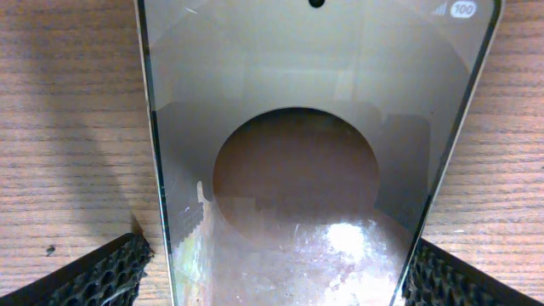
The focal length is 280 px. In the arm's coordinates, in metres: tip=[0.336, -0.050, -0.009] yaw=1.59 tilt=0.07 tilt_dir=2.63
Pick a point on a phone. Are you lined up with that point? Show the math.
Phone: at (308, 92)
Spot straight below the gripper: (271, 244)
Gap right in the picture ≈ 0.010 m
Gap up in the picture ≈ 0.055 m
Picture right, in the arm's axes = (cos(yaw), sin(yaw)) = (cos(1.59), sin(1.59)) = (-0.019, 1.000)
Picture up, in the arm's axes = (-sin(yaw), cos(yaw)) = (-1.000, -0.019)
Move = gap right * picture right + gap up * picture up = 0.010 * (-0.019, 1.000) + 0.055 * (-1.000, -0.019) = (-0.055, 0.009) m
Target = tip + move = (0.336, -0.050) + (-0.055, 0.009) = (0.281, -0.041) m
Length of the move = sqrt((-0.055)^2 + 0.009^2) = 0.056 m
Lined up (within 0.02 m)? 0.056 >= 0.02, so no
